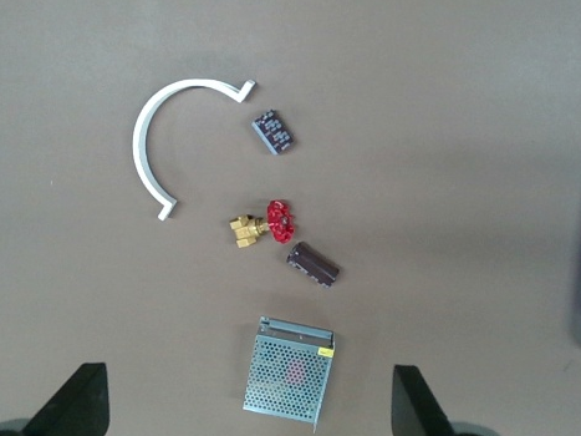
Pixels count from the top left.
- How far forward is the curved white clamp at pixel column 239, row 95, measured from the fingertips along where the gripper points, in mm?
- Still 402 millimetres.
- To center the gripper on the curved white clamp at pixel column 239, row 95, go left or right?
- From what I can see, left.
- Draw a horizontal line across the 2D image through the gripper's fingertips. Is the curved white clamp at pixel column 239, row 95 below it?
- No.
